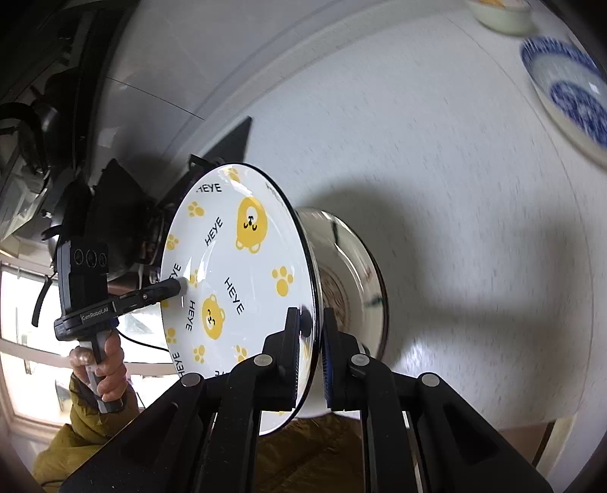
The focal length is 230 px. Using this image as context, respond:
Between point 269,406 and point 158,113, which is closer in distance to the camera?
point 269,406

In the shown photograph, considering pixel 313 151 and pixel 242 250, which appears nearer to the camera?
pixel 242 250

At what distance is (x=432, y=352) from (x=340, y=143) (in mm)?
239

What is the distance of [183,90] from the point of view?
0.382 metres

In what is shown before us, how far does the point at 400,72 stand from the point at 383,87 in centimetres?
3.5

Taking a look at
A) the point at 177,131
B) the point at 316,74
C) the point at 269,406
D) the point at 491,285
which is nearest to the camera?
the point at 269,406

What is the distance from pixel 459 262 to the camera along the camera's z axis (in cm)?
15.0

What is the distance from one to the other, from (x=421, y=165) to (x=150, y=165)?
84.2 centimetres

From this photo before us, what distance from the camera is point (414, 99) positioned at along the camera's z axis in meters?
0.195

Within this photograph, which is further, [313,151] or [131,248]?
[131,248]

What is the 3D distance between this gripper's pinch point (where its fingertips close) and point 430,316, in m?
0.099

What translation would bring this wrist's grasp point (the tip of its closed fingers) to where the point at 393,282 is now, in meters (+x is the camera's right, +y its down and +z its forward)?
(0.072, -0.014, 0.054)

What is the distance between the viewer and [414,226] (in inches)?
7.08

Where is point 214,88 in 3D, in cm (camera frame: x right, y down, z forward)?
(-20.1, -37.0, 39.1)

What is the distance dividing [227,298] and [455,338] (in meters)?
0.181

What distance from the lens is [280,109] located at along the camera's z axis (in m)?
0.358

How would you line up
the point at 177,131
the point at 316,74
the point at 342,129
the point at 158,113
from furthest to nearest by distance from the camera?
the point at 177,131 → the point at 158,113 → the point at 316,74 → the point at 342,129

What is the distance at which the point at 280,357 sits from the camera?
7.9 centimetres

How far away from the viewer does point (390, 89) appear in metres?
0.217

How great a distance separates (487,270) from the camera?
133mm

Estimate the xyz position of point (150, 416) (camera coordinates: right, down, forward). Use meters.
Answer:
(-0.043, 0.045, 0.042)

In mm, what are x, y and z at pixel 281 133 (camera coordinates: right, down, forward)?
(-38, -194, 337)

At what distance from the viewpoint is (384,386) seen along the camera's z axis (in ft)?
0.198

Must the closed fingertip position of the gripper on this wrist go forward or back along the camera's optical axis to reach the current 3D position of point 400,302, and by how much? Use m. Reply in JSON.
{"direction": "forward", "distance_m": 0.046}

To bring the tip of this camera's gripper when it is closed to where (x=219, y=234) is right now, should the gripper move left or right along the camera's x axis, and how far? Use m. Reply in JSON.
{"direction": "left", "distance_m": 0.073}

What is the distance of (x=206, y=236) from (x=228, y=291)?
0.178ft

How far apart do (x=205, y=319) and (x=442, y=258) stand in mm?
208
